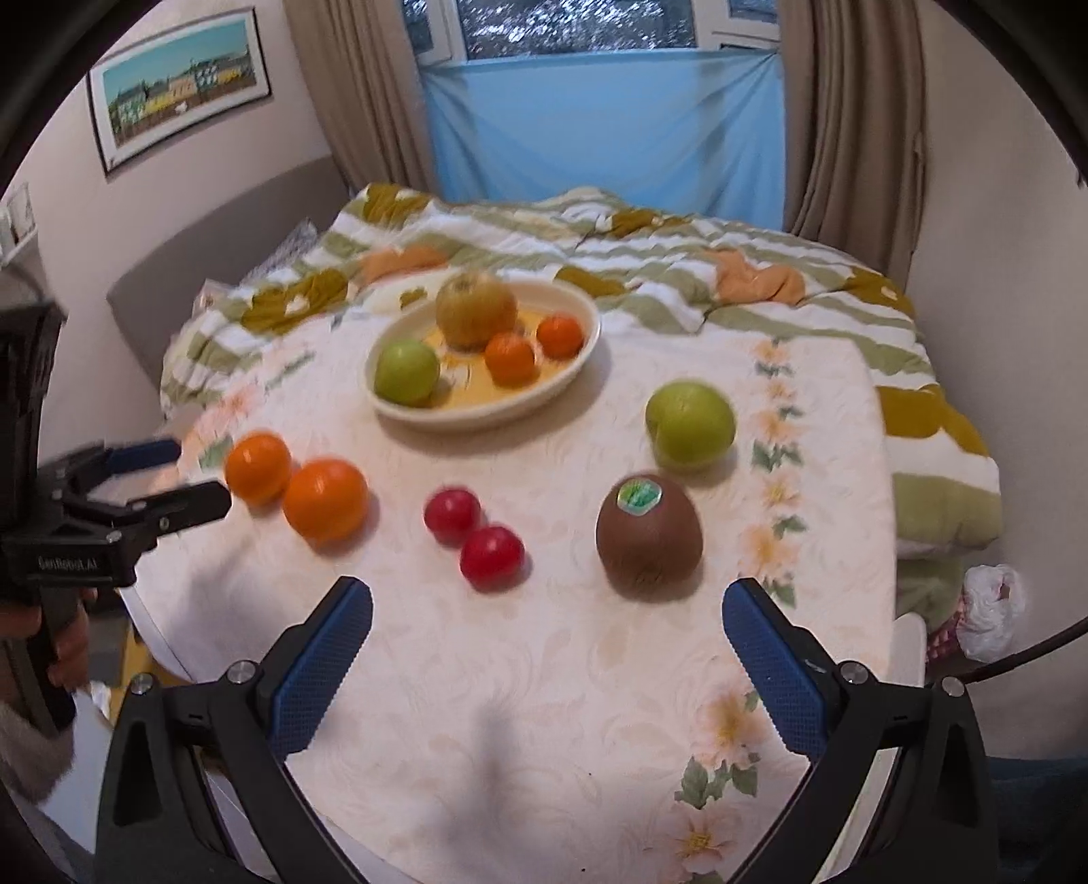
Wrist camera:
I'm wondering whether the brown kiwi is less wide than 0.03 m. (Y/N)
N.
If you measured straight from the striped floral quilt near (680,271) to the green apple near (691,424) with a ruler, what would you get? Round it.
0.61 m.
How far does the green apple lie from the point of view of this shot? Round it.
0.22 m.
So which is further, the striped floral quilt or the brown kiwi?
The striped floral quilt.
